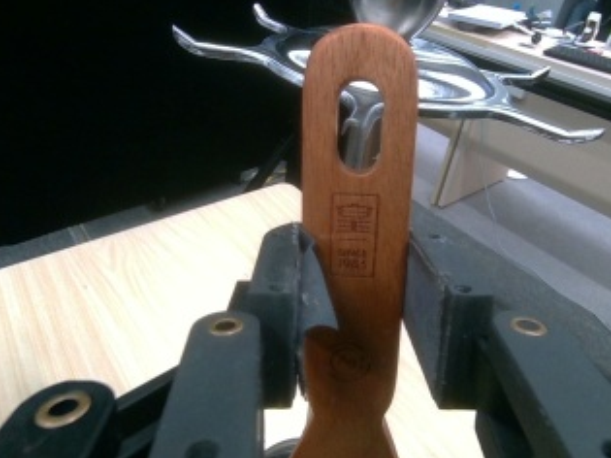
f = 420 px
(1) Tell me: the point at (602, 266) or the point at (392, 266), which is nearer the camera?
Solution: The point at (392, 266)
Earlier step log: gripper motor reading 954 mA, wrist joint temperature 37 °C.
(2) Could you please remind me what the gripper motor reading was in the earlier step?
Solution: It was 954 mA.
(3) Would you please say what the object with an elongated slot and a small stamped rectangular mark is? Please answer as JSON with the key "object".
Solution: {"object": "wooden utensil"}
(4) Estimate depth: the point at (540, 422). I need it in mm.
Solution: 50 mm
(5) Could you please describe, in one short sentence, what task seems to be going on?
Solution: The gripper seems to be holding a utensil near a metal rack, perhaps to hang it up.
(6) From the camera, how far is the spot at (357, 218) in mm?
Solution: 85 mm
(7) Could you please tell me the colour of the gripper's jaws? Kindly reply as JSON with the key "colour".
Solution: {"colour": "black"}
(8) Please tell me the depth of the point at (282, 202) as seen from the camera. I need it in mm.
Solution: 750 mm
